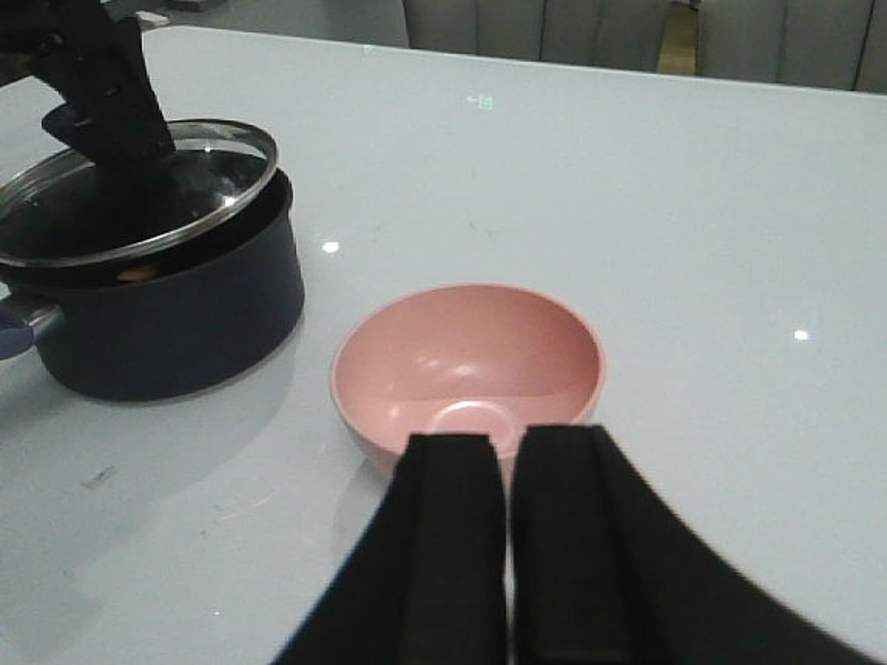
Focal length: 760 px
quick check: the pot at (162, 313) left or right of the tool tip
Left
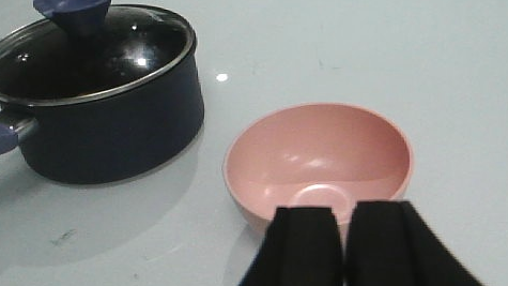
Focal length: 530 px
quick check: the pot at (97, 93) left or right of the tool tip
Left
